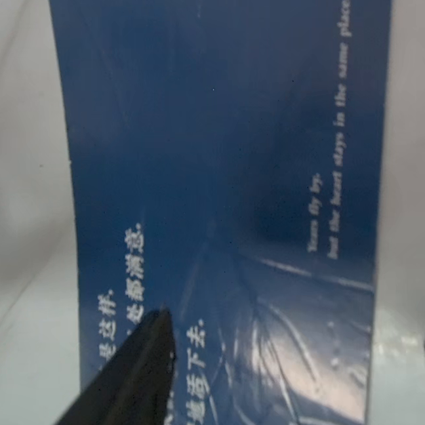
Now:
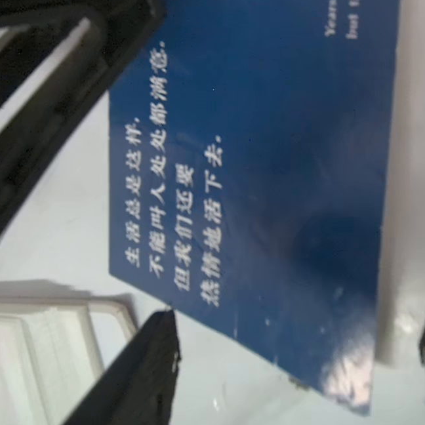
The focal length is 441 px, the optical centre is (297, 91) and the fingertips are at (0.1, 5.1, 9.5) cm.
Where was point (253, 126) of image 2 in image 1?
[238, 316]
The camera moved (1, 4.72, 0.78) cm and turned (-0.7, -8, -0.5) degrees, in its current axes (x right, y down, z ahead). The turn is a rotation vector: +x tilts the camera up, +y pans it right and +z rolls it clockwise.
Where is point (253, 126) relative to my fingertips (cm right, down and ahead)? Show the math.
Match in image 1: (238, 316)
Lens distortion: small
With the camera's turn undone = (238, 316) rotated by (0.7, 8, 0.5) degrees = (298, 307)
Disparity in y = 307 - 126 = 181 px
Pixels from centre = 307 - 91 = 216 px
Depth = (focal length * move down - pixels from centre * move ahead) / disparity = (441 * 4.72 - 216 * 0.78) / 181 = (2081.52 - 168.48) / 181 = 1913.04 / 181 = 10.6 cm
Right of the camera = (x - centre x) * depth / focal length = (253 - 297) * 10.6 / 441 = -1.1 cm
Down from the camera = (y - centre y) * depth / focal length = (126 - 91) * 10.6 / 441 = 0.8 cm
From the fingertips = (right, down, depth) - fingertips = (-1.1, 0.8, 10.6) - (0.1, 5.1, 9.5) = (-1.2, -4.3, 1.1) cm
Between the fingers? no
